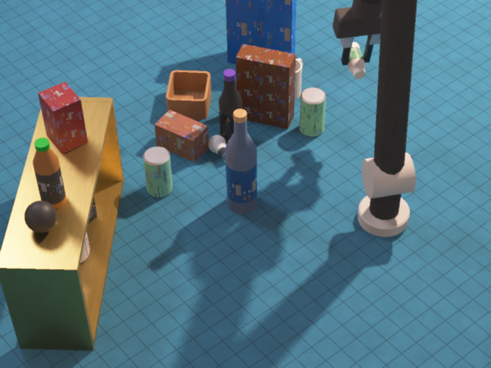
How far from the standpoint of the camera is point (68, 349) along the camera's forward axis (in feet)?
7.408

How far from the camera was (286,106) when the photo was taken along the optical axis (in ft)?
8.849

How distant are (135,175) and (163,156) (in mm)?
159

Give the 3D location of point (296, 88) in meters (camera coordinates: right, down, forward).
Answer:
(0.140, -0.263, 2.813)

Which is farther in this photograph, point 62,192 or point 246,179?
point 246,179

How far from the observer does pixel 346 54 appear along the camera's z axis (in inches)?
99.01

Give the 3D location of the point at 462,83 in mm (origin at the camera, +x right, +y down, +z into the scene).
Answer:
(612, -282, 2877)

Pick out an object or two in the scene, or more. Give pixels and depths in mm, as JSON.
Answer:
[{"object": "bulb", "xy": [218, 146], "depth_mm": 2657}, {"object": "box", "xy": [182, 136], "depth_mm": 2627}]

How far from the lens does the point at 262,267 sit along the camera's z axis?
7.927ft

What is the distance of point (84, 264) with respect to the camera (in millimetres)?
2411

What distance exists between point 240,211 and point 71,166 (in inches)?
18.52

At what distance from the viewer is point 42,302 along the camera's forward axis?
2139 mm

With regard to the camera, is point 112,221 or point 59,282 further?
point 112,221

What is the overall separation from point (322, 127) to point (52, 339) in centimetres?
93.5

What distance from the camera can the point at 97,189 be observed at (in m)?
2.584

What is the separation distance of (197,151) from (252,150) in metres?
0.285

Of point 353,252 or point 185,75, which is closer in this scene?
point 353,252

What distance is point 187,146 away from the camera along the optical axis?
8.659ft
